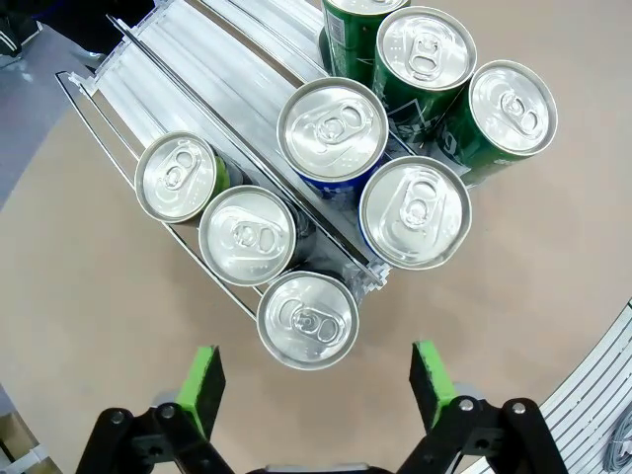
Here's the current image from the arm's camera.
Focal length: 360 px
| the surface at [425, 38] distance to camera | 0.154 m. |
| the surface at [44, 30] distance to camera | 1.344 m. |
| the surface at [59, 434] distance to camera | 0.333 m. |
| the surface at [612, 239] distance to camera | 0.274 m. |
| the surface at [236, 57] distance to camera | 0.303 m. |
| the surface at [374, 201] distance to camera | 0.156 m. |
